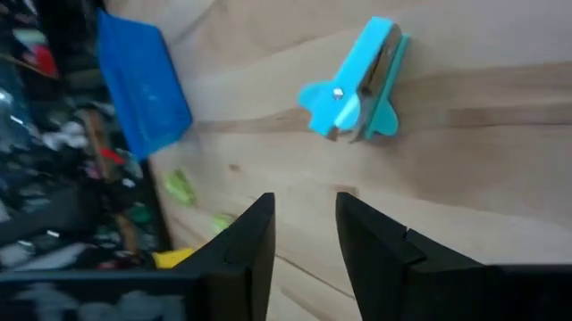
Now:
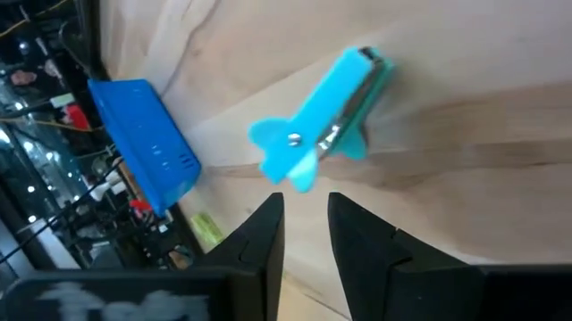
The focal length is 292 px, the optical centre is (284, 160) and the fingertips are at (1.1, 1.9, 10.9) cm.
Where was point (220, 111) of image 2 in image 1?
[232, 67]
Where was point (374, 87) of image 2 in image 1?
[397, 53]
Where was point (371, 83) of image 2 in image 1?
[393, 48]
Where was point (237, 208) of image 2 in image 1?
[220, 165]
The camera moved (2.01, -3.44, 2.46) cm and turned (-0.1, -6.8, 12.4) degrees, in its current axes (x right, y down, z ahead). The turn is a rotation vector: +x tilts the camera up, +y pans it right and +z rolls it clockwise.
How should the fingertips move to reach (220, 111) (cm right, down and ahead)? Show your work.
Match in image 1: (232, 67)
Lens distortion: small
Without the rotation = (232, 67) rotated by (0.1, 6.8, -12.4) degrees = (249, 78)
Shift in y = 78 − 111 = -33 px
Pixels from centre = 78 − 160 = -82 px
Depth = (focal length × move down − pixels from centre × move ahead) ÷ shift = (292 × (-3.44) − (-82) × 2.46) ÷ (-33) = (-1004.48 − (-201.72)) ÷ (-33) = -802.76 ÷ (-33) = 24.3 cm
Right of the camera = (x − centre x) × depth ÷ focal length = (220 − 284) × 24.3 ÷ 292 = -5.3 cm
Down from the camera = (y − centre y) × depth ÷ focal length = (111 − 160) × 24.3 ÷ 292 = -4.1 cm
Offset = (right, down, depth) − fingertips = (-5.3, -4.1, 24.3) − (1.1, 1.9, 10.9) = (-6.4, -6.0, 13.4) cm
Between the fingers? no
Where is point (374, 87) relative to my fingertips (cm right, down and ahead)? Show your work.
Match in image 1: (397, 53)
Lens distortion: small
Without the rotation = (397, 53) rotated by (0.1, 6.8, -12.4) degrees = (411, 20)
Shift in y = 20 − 87 = -67 px
Pixels from centre = 20 − 160 = -140 px
Depth = (focal length × move down − pixels from centre × move ahead) ÷ shift = (292 × (-3.44) − (-140) × 2.46) ÷ (-67) = (-1004.48 − (-344.4)) ÷ (-67) = -660.08 ÷ (-67) = 9.9 cm
Right of the camera = (x − centre x) × depth ÷ focal length = (374 − 284) × 9.9 ÷ 292 = 3.1 cm
Down from the camera = (y − centre y) × depth ÷ focal length = (87 − 160) × 9.9 ÷ 292 = -2.5 cm
Offset = (right, down, depth) − fingertips = (3.1, -2.5, 9.9) − (1.1, 1.9, 10.9) = (2.0, -4.4, -1.0) cm
Between the fingers? no
